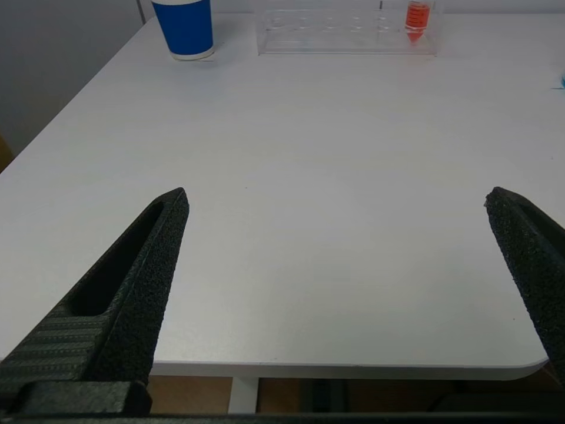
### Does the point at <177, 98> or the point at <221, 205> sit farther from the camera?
The point at <177, 98>

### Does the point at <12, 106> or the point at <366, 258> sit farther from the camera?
The point at <12, 106>

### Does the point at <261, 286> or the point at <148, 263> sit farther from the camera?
The point at <261, 286>

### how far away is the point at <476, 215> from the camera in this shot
28.3 cm

